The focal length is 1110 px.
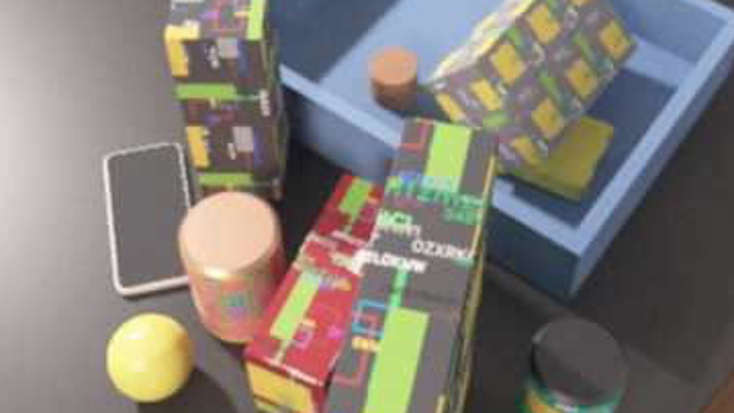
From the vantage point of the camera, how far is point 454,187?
594 millimetres

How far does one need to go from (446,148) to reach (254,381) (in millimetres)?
287

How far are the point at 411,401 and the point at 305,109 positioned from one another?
0.459 m

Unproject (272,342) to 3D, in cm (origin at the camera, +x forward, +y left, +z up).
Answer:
(78.0, 6.5, -9.3)

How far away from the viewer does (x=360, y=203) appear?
0.841 m

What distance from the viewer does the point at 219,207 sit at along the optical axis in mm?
828

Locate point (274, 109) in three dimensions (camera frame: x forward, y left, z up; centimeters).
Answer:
(88.5, 7.4, 7.8)

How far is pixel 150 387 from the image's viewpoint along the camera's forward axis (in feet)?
2.707

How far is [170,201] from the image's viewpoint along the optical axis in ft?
3.131

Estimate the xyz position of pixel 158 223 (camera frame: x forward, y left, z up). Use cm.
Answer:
(94.2, 17.6, -1.4)

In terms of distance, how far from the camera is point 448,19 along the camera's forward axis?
3.513ft

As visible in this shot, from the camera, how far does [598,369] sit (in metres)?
0.740

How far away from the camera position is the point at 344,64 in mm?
1042

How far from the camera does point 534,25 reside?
3.003 ft
